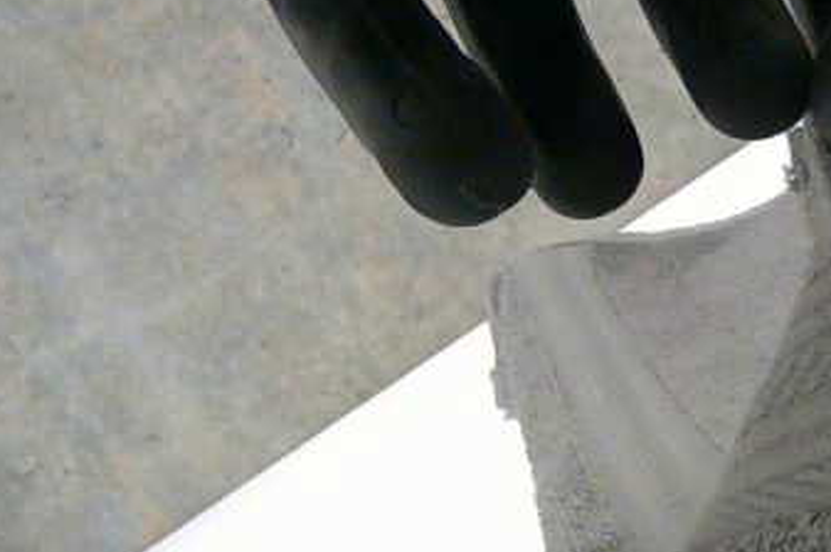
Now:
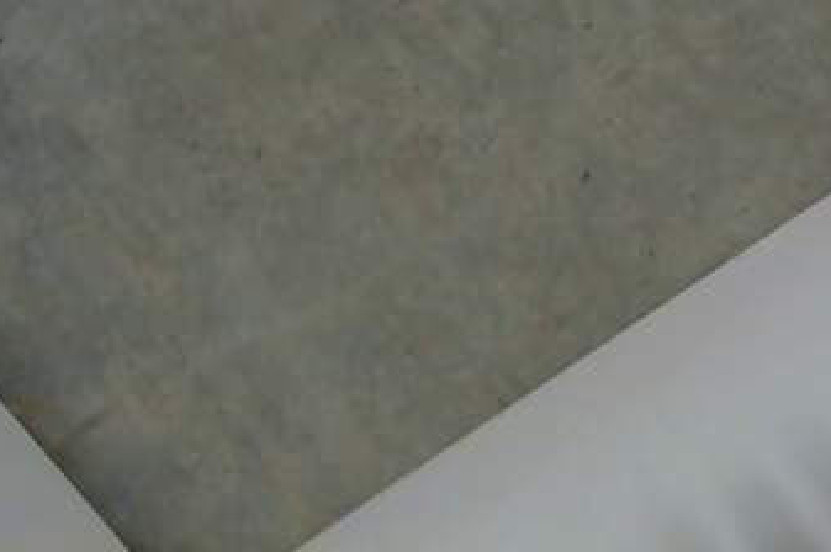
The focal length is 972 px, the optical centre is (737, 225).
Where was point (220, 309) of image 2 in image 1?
[58, 306]
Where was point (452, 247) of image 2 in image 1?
[306, 240]
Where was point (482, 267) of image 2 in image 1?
[338, 259]
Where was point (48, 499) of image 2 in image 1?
out of view
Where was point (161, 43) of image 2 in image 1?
out of view
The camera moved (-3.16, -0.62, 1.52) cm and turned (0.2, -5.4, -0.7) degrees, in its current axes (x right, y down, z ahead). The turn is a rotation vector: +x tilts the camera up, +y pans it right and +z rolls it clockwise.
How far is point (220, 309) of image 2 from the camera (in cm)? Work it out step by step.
In image 1: (58, 306)
Lens distortion: too large to triangulate
Depth by eye ≈ 58.8 cm
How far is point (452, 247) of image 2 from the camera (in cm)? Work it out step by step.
In image 1: (306, 240)
Lens distortion: small
With the camera's turn undone = (306, 240) rotated by (-0.2, 5.4, 0.7) degrees = (411, 238)
Disparity in x = 411 - 452 = -41 px
Pixels from centre = 411 - 737 = -326 px
Depth = (focal length * move right - pixels from centre * move ahead) / disparity = (972 * (-3.16) - (-326) * 1.52) / (-41) = (-3071.52 - (-495.52)) / (-41) = -2576 / (-41) = 62.8 cm
